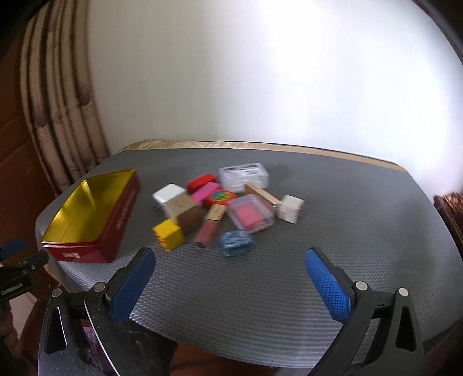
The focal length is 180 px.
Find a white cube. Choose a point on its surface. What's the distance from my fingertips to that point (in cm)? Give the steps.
Where the fingertips would meet: pixel (233, 245), depth ≈ 12.9 cm
White cube: pixel (290, 208), depth ≈ 25.8 cm
Forward = object depth − fingertip depth = 25.8 − 12.9 = 12.9 cm
Right of the fingertips ≈ 8.8 cm
Down from the fingertips ≈ -1.9 cm
Distance = √(forward² + right² + down²) = √(12.9² + 8.8² + (-1.9)²) = 15.7 cm
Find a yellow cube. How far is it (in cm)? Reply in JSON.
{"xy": [169, 234], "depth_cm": 22.8}
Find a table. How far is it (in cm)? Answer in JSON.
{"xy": [347, 231], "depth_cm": 23.1}
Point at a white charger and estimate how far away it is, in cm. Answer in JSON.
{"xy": [167, 194], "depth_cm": 30.0}
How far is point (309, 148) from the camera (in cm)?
49.2
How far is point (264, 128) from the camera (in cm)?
55.0
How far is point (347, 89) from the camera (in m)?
0.381
